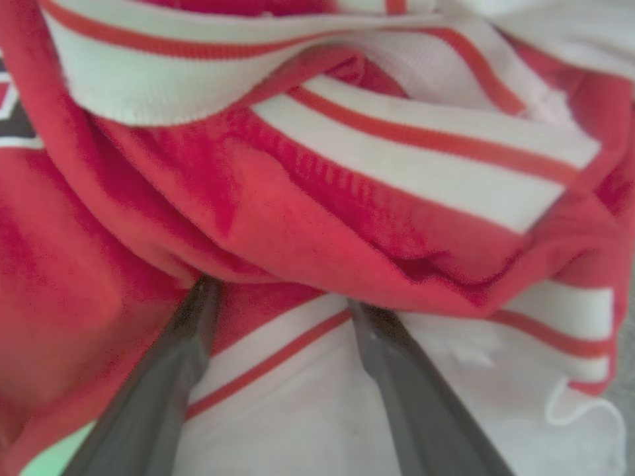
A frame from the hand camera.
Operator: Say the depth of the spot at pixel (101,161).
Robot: About 7.9 centimetres from the camera.
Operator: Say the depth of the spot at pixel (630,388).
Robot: About 9.5 centimetres from the camera.
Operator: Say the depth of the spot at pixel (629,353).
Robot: About 9.5 centimetres from the camera.
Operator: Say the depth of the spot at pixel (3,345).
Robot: About 8.4 centimetres from the camera.
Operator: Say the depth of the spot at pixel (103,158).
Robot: About 8.0 centimetres from the camera.
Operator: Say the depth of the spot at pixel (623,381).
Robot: About 9.5 centimetres from the camera.
